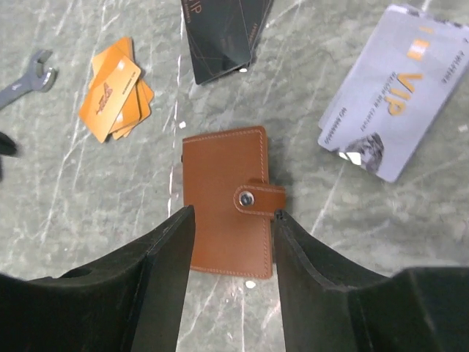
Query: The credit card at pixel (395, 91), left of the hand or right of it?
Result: right
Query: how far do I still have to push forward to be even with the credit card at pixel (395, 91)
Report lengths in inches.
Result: 3.1 inches
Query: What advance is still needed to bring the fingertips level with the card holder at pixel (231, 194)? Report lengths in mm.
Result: 54 millimeters
